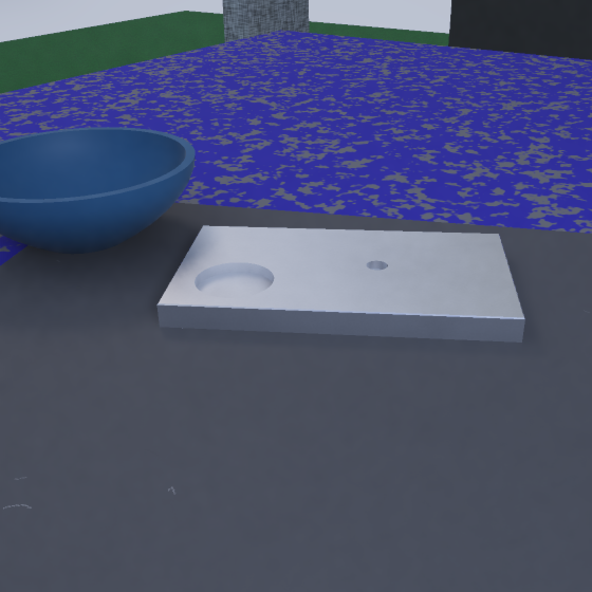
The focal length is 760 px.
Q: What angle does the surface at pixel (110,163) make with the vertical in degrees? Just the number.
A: 39
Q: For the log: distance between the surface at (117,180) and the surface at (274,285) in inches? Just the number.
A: 6
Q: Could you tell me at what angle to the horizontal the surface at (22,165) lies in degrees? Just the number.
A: 59
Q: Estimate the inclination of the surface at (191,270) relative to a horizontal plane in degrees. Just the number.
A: 0
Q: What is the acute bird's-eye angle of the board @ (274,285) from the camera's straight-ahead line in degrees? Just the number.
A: 83
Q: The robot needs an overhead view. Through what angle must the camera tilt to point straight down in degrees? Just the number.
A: 62
